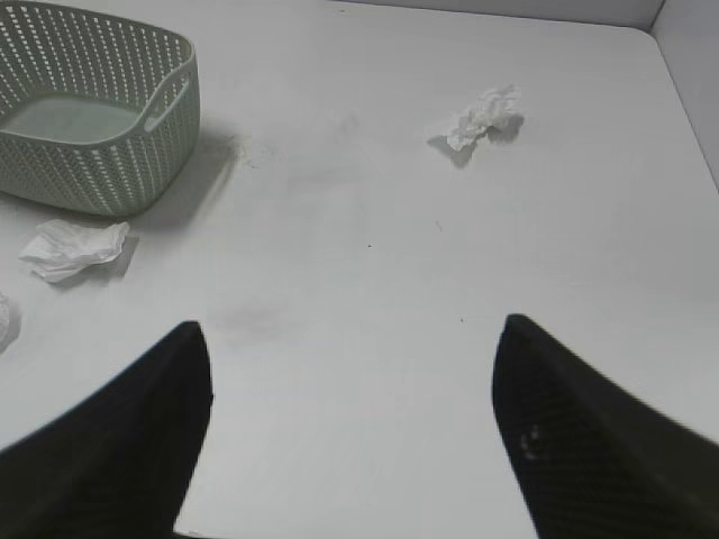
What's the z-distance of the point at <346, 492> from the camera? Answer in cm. 32.8
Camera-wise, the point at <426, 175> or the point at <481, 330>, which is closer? point at <481, 330>
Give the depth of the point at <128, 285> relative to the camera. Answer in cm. 42.9
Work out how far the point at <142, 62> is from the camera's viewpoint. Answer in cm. 51.7
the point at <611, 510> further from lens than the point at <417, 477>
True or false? False
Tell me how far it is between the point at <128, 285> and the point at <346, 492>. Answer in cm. 23.0
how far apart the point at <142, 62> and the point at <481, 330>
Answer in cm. 39.2
